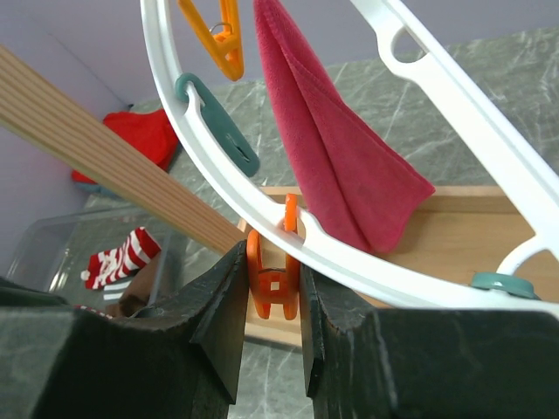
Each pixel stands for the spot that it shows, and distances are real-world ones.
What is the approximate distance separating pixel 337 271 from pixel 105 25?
906mm

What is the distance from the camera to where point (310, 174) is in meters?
0.344

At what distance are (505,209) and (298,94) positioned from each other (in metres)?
0.343

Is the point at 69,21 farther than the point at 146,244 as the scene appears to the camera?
Yes

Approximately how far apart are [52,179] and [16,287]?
2.038 feet

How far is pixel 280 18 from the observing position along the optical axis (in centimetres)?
22.8

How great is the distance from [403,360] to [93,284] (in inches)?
31.00

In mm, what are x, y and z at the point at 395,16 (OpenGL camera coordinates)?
(32, 56, -99)

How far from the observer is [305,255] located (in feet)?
0.346

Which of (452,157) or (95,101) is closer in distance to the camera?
(452,157)

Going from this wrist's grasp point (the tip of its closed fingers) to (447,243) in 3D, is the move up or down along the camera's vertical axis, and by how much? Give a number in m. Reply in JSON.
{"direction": "down", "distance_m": 0.032}

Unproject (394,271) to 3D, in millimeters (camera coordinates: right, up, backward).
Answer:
(31, -18, -97)

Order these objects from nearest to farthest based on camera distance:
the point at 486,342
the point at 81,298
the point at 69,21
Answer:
the point at 486,342
the point at 81,298
the point at 69,21

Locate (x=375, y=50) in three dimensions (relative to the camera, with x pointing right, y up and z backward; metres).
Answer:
(0.178, 0.315, -0.683)

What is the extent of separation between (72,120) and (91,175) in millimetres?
50

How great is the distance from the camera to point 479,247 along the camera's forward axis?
0.453m

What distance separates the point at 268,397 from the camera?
479 millimetres

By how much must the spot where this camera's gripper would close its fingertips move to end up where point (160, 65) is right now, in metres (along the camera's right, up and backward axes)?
(-0.052, 0.083, -0.005)

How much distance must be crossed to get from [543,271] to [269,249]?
1.231 ft

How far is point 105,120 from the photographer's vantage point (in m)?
0.919

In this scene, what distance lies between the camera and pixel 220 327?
0.276 ft

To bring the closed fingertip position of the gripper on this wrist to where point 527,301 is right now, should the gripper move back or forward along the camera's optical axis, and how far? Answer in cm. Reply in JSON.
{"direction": "back", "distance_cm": 5.9}

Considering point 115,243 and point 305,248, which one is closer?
point 305,248

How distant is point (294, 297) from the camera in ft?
0.457

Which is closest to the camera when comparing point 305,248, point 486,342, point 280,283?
point 486,342

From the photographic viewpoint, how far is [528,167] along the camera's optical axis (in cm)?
8.1

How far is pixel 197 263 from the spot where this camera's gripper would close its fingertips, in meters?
0.518
